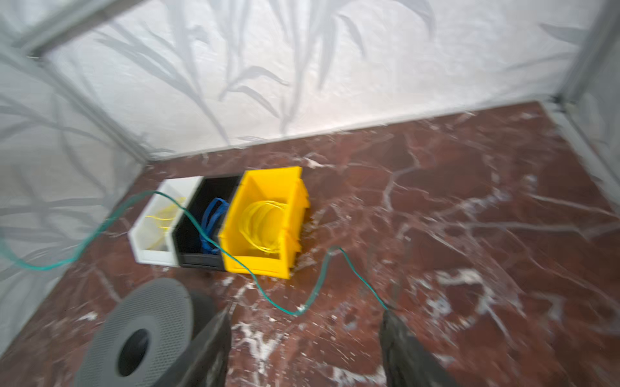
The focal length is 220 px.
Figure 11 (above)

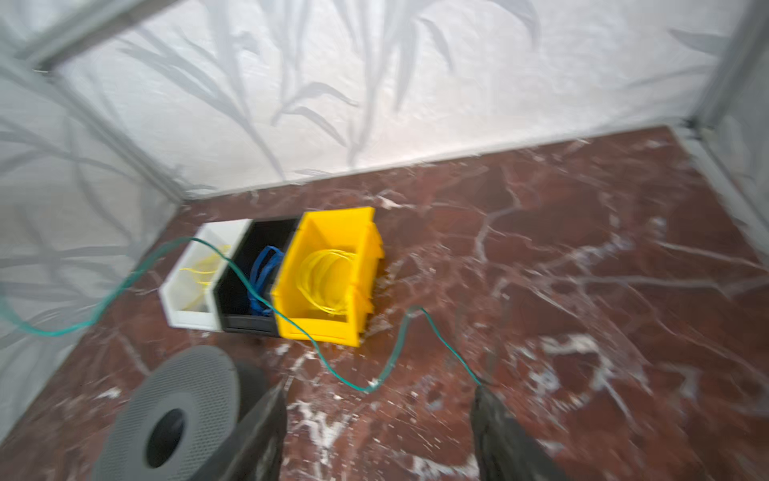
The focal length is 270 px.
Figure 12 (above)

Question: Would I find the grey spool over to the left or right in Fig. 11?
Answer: left

